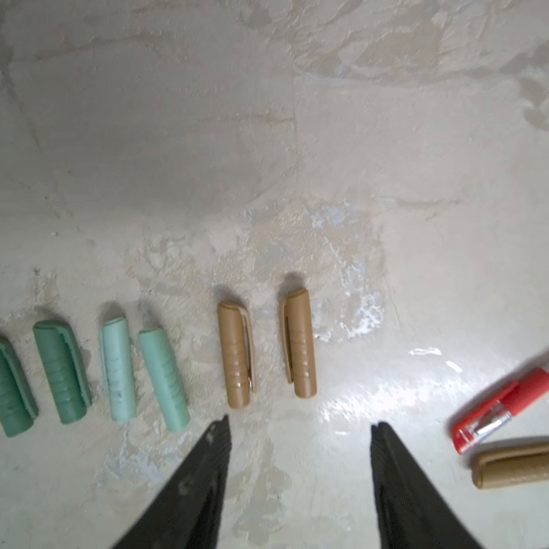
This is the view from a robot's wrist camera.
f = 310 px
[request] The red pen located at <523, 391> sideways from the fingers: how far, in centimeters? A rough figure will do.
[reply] It's 13 centimeters to the right.
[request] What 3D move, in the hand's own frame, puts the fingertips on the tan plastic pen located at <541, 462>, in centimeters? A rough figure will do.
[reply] It's 14 centimeters to the right, 9 centimeters down and 5 centimeters forward in the gripper's frame.
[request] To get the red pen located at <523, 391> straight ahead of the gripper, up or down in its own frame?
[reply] To aim directly at the red pen located at <523, 391>, the end effector must shift, in its own frame, down.
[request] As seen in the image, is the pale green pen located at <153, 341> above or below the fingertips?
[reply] In the image, the pale green pen located at <153, 341> is above the fingertips.
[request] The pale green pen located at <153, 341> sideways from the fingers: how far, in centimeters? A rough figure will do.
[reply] It's 8 centimeters to the left.
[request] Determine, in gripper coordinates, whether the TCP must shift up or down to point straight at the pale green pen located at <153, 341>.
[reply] For pointing at the pale green pen located at <153, 341>, the required vertical shift in gripper coordinates is down.
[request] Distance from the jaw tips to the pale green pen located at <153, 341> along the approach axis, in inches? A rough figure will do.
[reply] I'd say 3 inches.
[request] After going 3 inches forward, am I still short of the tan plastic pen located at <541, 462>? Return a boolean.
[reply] False
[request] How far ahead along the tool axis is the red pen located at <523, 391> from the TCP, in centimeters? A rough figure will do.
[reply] Estimated 6 centimeters.
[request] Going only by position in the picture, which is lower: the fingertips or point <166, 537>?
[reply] In the picture, point <166, 537> appears lower than the fingertips.
